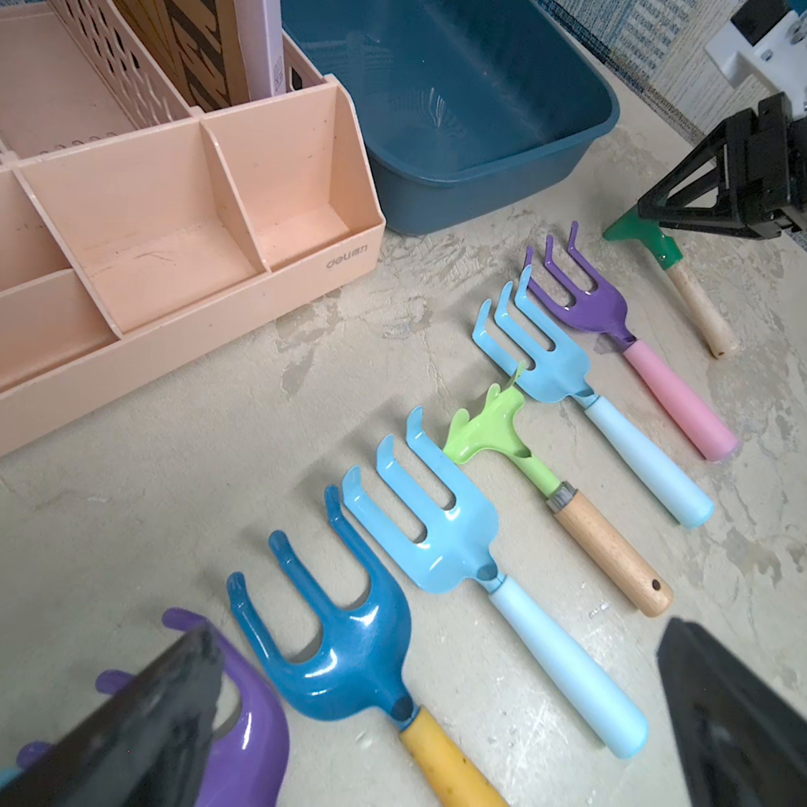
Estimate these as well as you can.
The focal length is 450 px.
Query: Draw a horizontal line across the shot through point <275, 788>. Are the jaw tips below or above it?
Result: above
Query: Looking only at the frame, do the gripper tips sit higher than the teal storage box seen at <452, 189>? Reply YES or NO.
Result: NO
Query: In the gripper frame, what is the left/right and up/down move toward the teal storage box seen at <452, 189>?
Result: right 0.1 inches and up 2.6 inches
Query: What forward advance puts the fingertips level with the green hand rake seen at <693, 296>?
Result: 13.0 inches
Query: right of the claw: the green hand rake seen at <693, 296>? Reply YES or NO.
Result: YES
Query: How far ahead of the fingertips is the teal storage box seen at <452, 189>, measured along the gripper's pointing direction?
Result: 10.2 inches
